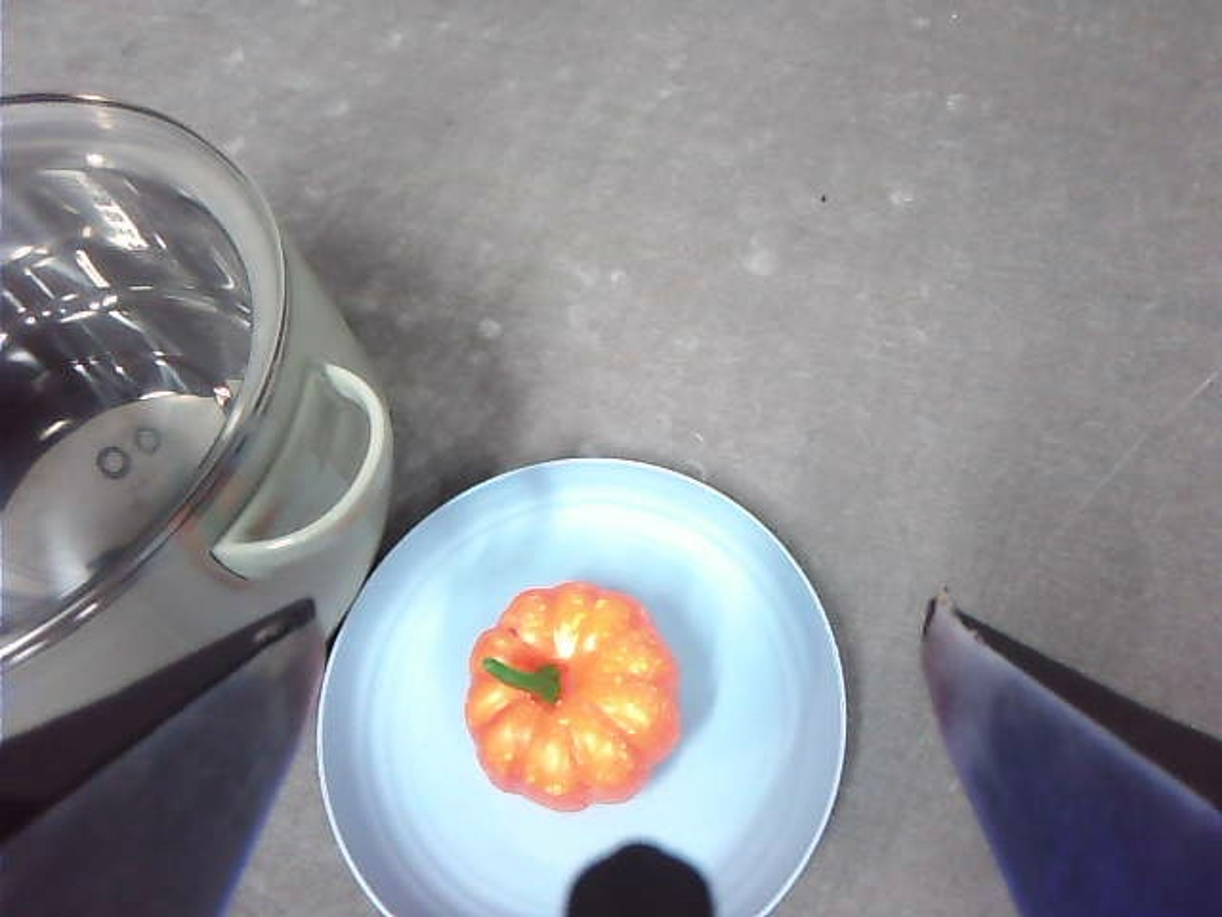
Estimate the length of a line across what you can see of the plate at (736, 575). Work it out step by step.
True size ≈ 16.3 cm
Edges: (582, 459), (582, 872)
Size in pixels = 872 - 459 = 413 px
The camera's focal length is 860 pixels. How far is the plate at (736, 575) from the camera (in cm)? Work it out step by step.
Depth = focal length · true size / size in pixels = 860 · 16.3 / 413 = 33.9 cm
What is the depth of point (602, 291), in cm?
45.0
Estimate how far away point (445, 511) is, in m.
0.368
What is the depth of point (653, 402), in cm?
41.8
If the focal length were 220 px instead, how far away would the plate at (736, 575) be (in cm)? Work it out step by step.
Depth = focal length · true size / size in pixels = 220 · 16.3 / 413 = 8.7 cm
